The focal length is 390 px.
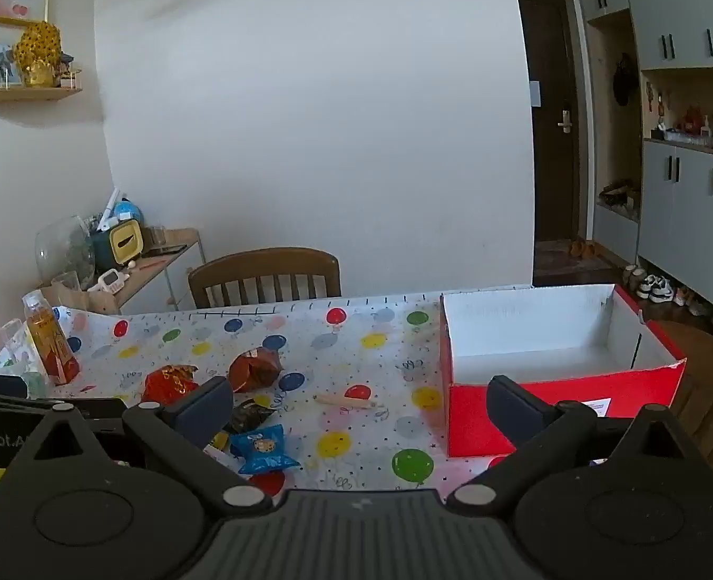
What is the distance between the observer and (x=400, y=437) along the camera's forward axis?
0.445 m

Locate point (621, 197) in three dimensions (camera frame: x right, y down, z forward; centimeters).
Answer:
(196.1, -67.6, 238.7)

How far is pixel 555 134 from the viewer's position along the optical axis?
265.5 centimetres

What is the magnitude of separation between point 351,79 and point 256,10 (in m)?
0.442

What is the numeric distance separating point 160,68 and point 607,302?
1.543 metres

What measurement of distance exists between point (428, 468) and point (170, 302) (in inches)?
40.68

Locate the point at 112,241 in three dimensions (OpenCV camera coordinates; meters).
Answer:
(-0.791, -0.156, 1.099)

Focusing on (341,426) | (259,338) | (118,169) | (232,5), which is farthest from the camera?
(118,169)

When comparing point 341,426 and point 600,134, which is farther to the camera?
point 600,134

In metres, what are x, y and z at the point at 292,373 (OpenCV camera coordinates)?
(-0.099, 0.129, 0.597)

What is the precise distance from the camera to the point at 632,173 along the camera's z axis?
8.099 feet

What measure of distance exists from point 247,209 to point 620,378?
1.314 metres

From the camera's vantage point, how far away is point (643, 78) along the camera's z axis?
5.642 feet

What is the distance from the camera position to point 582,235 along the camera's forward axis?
285.2 cm

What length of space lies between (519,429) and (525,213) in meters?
1.447

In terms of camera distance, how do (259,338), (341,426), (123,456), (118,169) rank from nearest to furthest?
(123,456)
(341,426)
(259,338)
(118,169)

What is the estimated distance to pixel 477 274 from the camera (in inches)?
58.35

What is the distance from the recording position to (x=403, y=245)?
1.439m

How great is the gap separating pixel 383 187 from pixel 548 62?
7.393 feet

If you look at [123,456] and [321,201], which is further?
[321,201]

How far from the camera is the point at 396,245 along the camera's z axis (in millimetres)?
1442

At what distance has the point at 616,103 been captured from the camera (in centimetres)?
232.5
